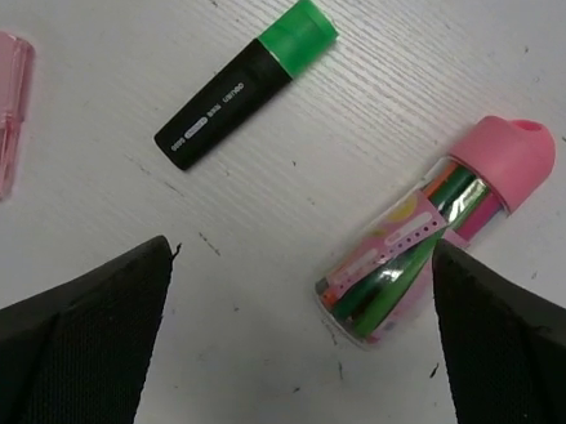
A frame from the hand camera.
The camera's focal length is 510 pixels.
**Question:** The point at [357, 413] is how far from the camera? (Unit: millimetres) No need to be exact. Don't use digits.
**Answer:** Two hundred seventy-seven millimetres

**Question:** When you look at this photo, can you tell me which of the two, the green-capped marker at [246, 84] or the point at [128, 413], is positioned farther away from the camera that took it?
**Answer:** The green-capped marker at [246, 84]

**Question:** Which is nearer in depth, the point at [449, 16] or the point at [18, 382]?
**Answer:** The point at [18, 382]

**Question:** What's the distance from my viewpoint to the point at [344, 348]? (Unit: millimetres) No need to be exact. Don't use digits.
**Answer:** Two hundred seventy-three millimetres

